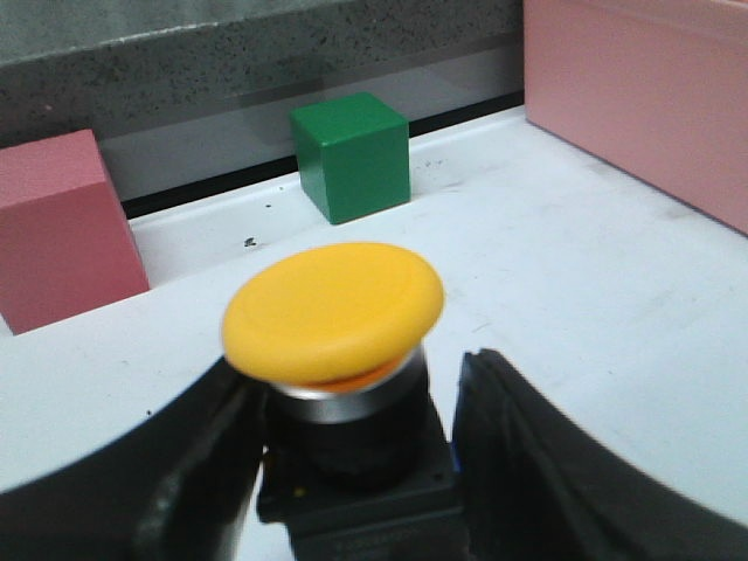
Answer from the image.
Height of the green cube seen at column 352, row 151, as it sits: 49 millimetres
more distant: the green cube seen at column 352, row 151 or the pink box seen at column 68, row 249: the green cube
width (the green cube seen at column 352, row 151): 62 millimetres
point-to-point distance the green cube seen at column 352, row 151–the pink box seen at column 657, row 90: 151 millimetres
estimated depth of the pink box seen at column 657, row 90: 280 millimetres
